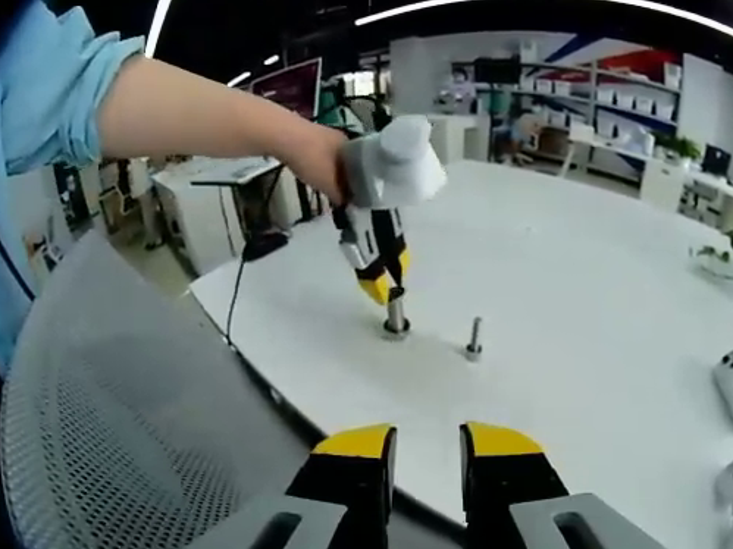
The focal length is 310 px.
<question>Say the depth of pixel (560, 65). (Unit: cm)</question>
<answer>370cm</answer>
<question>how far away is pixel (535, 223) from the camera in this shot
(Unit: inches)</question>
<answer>25in</answer>
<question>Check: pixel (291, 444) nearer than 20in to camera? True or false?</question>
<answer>true</answer>
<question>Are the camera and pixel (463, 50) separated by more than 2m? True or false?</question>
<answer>true</answer>
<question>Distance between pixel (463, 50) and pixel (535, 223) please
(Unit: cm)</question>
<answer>601cm</answer>
